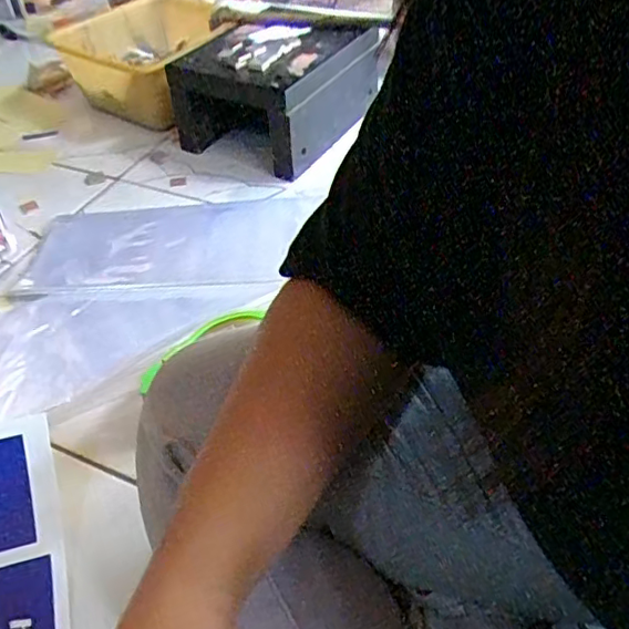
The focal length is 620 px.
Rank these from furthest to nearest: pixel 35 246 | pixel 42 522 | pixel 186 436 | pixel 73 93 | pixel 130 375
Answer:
pixel 73 93, pixel 35 246, pixel 130 375, pixel 42 522, pixel 186 436

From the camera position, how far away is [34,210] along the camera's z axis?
2.776 ft

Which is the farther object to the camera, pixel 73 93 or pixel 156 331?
pixel 73 93

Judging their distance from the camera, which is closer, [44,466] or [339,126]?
[44,466]

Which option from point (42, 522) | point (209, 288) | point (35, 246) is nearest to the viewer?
point (42, 522)

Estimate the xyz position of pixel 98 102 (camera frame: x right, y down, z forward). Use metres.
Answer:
(-0.367, -0.360, 1.047)

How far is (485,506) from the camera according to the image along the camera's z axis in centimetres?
37.1

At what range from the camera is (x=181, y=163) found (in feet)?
3.102

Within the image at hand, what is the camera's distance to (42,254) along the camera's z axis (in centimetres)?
79.1

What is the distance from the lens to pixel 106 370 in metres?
0.636

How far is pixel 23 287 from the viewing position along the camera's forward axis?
0.742 metres

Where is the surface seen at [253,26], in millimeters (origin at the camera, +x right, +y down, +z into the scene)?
(-99, -463, 990)

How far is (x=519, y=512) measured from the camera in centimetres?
37.0

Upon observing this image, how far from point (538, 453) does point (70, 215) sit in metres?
0.710

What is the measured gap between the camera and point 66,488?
21.00 inches

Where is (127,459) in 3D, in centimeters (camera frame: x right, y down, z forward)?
(-17.4, 13.5, 57.4)

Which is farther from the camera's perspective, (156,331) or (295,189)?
(295,189)

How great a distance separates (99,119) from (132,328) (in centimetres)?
54.4

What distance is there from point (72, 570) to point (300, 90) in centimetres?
63.7

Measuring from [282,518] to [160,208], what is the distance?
647 mm

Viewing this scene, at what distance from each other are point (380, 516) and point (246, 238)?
490mm

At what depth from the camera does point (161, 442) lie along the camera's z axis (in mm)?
350

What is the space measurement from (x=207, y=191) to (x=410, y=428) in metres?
0.587
